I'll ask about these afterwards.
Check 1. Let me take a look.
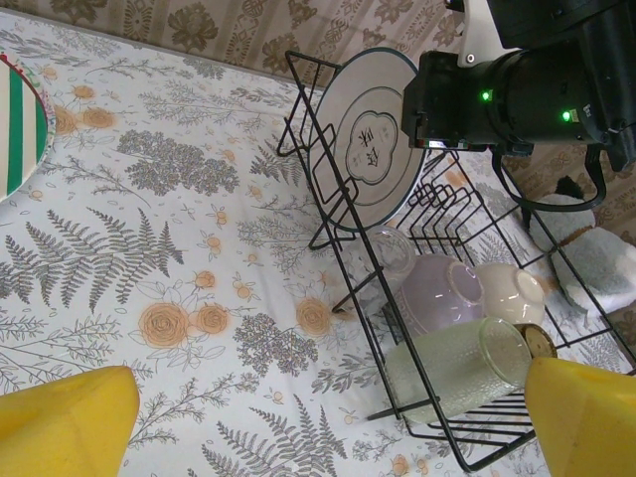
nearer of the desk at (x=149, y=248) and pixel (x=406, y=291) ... desk at (x=149, y=248)
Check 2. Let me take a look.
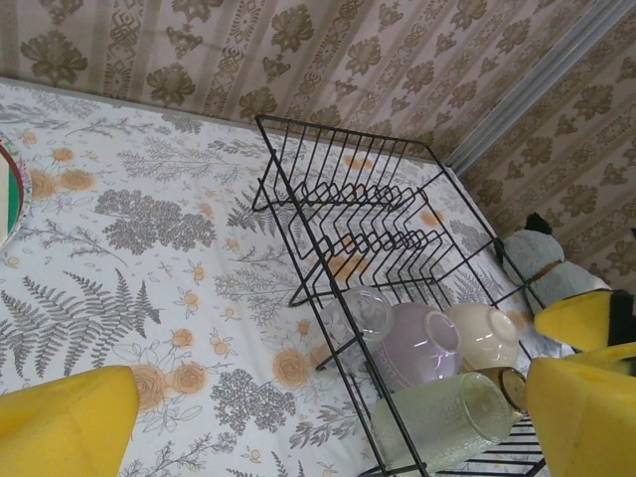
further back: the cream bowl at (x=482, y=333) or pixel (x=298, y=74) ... pixel (x=298, y=74)
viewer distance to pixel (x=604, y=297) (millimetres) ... 322
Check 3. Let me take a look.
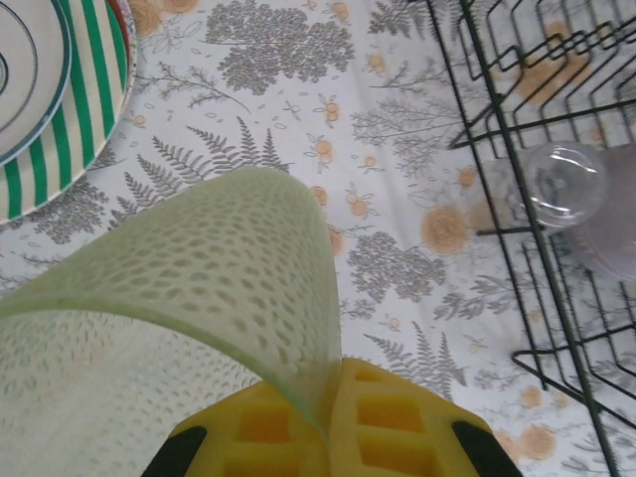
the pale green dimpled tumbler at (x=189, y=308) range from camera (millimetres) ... 61
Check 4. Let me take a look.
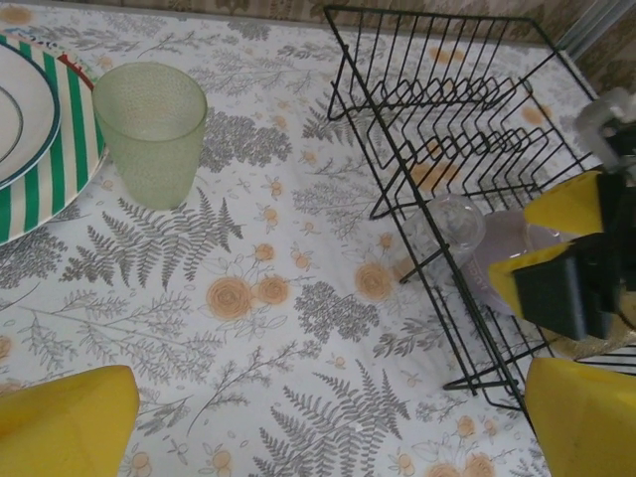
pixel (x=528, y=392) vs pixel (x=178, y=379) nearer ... pixel (x=528, y=392)
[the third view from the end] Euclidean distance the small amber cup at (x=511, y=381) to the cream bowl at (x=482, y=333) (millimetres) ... 67
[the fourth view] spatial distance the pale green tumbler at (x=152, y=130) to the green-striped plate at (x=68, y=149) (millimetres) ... 82
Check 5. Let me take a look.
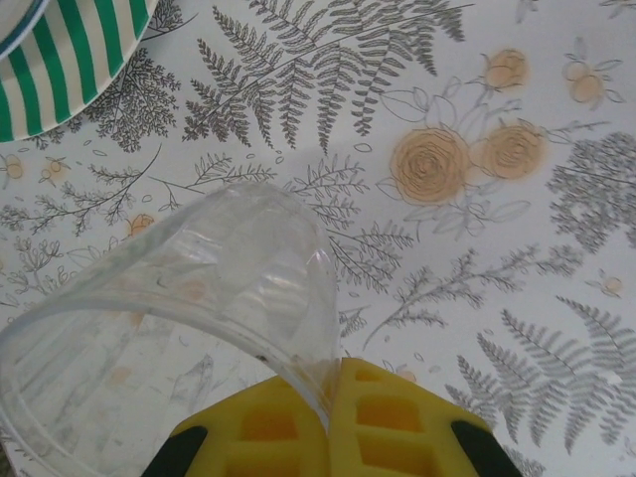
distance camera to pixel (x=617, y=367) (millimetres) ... 215
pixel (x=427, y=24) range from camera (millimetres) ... 188
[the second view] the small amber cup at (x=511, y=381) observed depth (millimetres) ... 413
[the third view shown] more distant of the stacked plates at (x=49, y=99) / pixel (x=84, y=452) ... stacked plates at (x=49, y=99)
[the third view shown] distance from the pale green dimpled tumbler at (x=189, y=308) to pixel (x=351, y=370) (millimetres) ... 40
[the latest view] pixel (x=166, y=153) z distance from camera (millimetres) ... 226
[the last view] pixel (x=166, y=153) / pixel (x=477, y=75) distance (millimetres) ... 174
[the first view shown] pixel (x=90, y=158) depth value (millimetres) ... 379
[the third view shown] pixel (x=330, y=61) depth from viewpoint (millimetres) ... 346
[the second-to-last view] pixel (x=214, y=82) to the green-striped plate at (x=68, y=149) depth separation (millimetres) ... 111
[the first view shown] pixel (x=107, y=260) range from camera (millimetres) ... 334
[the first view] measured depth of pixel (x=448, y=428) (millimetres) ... 272
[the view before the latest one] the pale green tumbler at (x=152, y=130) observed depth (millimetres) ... 349
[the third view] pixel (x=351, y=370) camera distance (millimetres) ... 84
